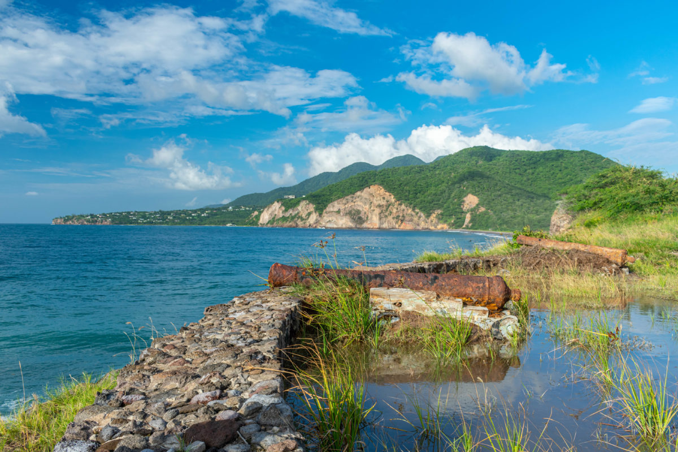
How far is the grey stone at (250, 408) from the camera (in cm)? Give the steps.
Endpoints: (240, 414), (259, 402)
Real size ≈ 14.7 cm
Size in pixels = √((259 − 240)² + (414 − 402)²) = 22 px
Focal length ≈ 370 px
Depth = focal length × real size / size in pixels = 370 × 14.7 / 22 = 247.2 cm
